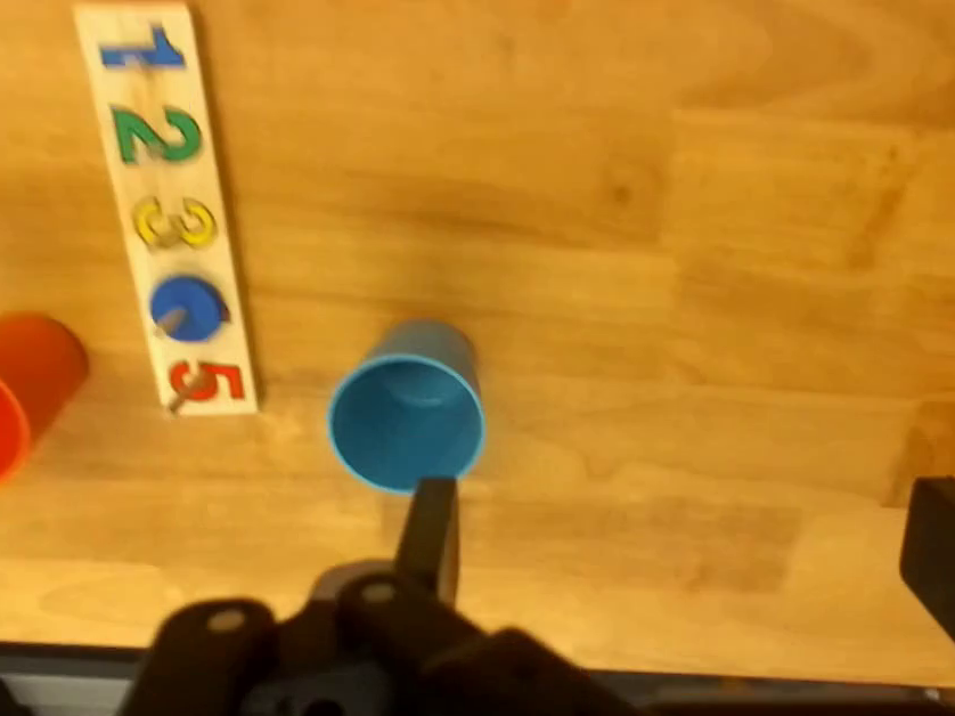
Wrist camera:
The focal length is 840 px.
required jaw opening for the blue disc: 0.038 meters
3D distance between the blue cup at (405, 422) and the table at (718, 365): 0.181 meters
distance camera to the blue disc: 0.444 meters
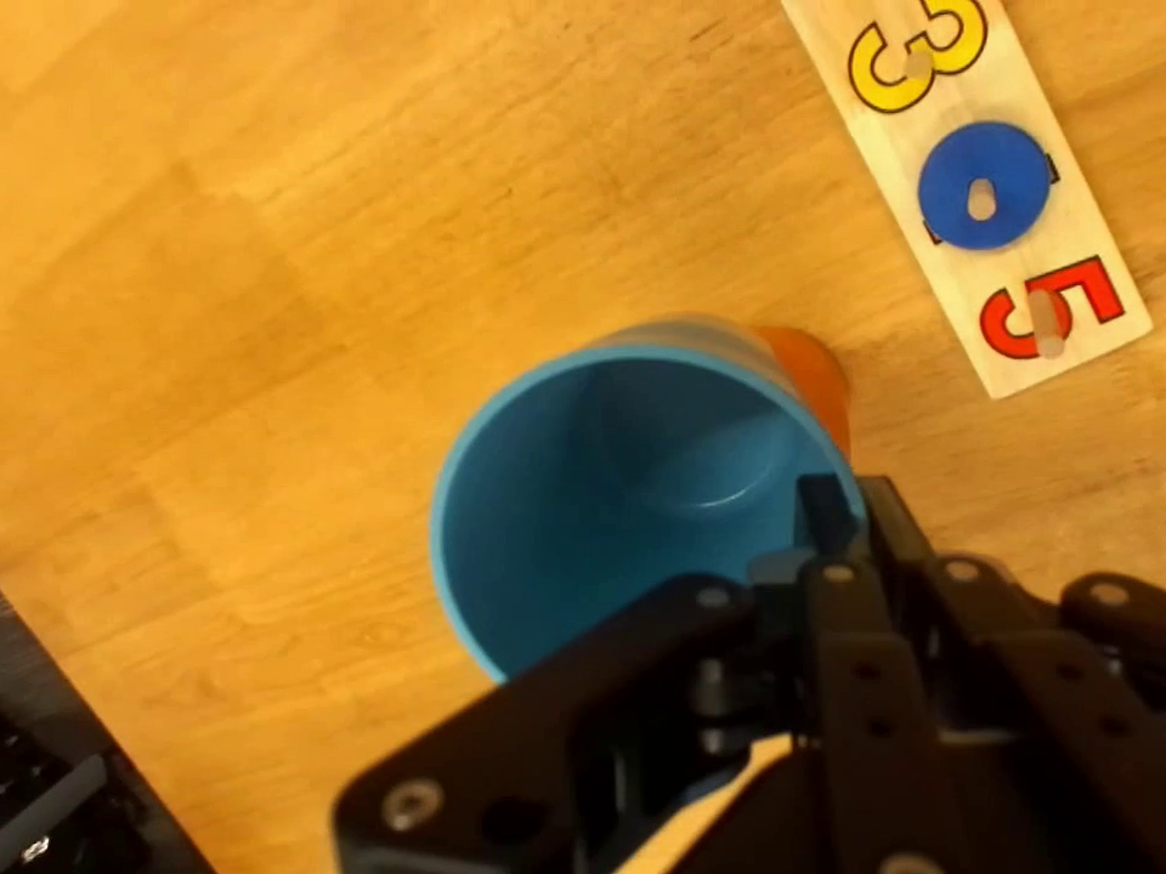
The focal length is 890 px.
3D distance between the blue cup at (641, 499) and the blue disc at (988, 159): 0.143 meters
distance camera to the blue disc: 0.263 meters
